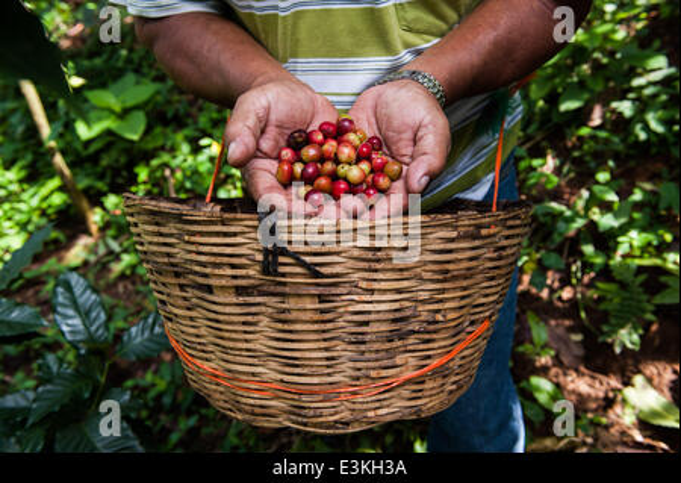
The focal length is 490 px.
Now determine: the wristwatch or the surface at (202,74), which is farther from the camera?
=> the surface at (202,74)
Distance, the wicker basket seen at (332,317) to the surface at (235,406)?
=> 141 mm
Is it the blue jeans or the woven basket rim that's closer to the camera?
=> the woven basket rim
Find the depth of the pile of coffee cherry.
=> 595 mm
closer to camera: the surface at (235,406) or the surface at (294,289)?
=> the surface at (294,289)
